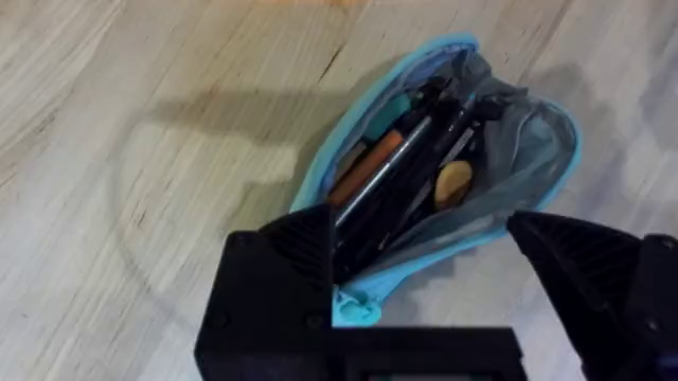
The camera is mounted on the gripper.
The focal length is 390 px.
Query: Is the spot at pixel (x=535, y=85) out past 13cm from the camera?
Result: Yes.
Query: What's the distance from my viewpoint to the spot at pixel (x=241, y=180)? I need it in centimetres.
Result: About 28.2cm.
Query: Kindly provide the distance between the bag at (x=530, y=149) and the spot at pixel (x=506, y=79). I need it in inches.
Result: That's roughly 3.6in.
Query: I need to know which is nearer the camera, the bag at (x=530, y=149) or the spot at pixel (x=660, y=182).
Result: The bag at (x=530, y=149) is in front.
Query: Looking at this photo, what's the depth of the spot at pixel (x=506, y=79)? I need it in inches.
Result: Estimated at 12.2in.
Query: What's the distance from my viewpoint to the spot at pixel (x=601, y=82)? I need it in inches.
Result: The spot at pixel (x=601, y=82) sits about 12.7in away.
